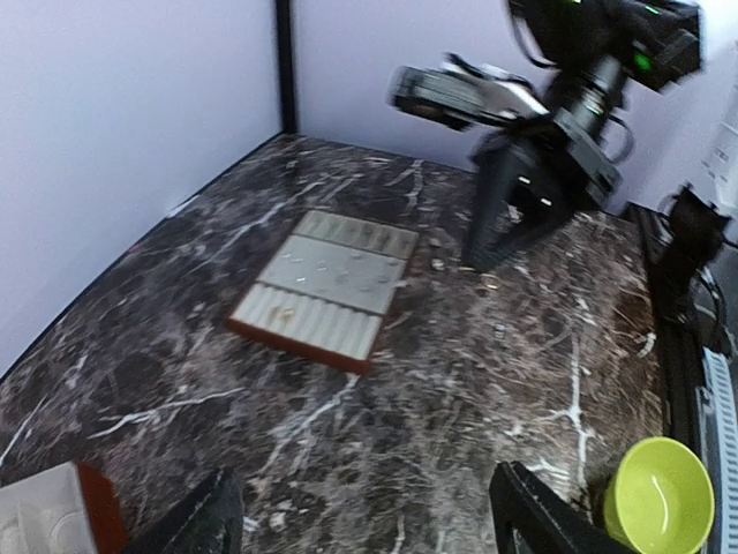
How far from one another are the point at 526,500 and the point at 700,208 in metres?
0.515

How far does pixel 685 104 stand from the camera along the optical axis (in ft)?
1.544

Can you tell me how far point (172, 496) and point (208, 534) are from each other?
27.5 centimetres

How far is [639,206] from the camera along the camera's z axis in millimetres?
620

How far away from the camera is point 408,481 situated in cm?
29.8

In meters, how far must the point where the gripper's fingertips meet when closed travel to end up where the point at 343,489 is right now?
0.232

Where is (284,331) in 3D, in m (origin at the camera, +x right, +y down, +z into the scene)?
(-0.074, 0.052, 0.384)

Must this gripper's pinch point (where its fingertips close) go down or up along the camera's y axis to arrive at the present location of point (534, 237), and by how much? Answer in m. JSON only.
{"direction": "up", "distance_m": 0.081}

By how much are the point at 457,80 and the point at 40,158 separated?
1.507 feet

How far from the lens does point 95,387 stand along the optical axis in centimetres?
34.6

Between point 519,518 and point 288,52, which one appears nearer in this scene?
point 519,518

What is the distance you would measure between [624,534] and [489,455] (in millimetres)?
140

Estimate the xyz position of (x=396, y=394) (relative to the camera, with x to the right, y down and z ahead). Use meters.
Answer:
(0.034, 0.107, 0.359)

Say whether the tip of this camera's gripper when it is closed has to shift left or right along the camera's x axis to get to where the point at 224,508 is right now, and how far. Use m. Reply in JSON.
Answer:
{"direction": "left", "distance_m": 0.034}

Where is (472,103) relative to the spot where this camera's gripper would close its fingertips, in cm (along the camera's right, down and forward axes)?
(6.7, -16.3, 13.0)

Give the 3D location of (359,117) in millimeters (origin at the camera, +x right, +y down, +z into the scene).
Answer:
(0, -331, 768)

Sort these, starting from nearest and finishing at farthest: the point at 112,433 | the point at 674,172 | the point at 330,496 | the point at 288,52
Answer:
the point at 330,496
the point at 112,433
the point at 674,172
the point at 288,52

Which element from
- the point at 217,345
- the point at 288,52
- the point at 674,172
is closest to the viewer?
the point at 217,345

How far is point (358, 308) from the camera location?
1.332 feet

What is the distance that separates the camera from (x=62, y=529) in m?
0.229

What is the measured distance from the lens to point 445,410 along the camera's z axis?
34.7cm

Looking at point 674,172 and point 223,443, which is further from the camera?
point 674,172

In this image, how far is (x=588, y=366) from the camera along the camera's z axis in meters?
0.376

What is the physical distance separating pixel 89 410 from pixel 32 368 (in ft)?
0.383

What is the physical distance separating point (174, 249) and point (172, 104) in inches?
9.07

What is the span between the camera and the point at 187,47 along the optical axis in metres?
0.502

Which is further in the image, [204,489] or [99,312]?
[99,312]
